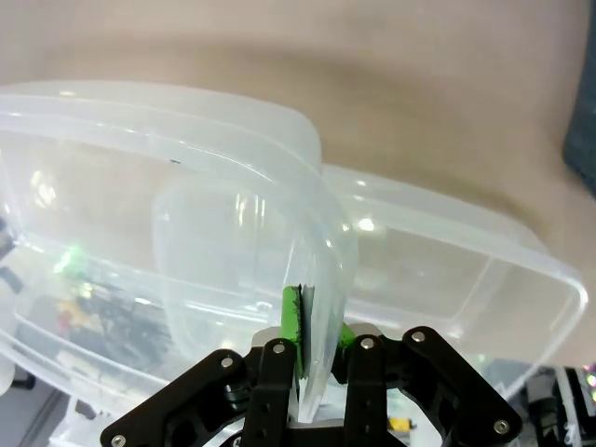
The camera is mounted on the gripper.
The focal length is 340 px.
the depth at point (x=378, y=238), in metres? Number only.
0.301
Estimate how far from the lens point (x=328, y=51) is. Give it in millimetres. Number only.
225
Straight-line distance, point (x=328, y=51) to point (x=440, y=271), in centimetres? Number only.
22.2
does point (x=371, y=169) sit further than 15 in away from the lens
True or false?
False
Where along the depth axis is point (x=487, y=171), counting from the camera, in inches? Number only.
9.7
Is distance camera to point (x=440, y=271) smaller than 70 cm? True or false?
True
